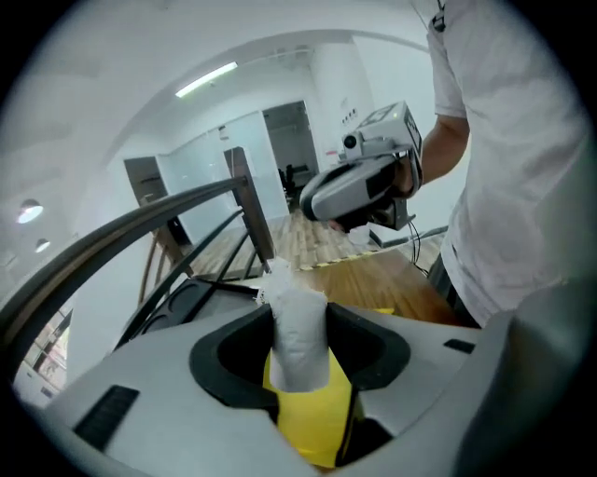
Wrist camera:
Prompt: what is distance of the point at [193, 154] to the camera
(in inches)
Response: about 119.2 in

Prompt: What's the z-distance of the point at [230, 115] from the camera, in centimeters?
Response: about 266.4 cm

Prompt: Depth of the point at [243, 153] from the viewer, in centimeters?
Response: about 130.1 cm

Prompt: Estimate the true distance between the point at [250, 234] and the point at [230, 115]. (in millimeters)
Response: about 3569 mm

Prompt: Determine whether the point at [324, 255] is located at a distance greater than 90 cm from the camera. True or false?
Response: true

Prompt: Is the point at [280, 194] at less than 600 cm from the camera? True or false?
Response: true

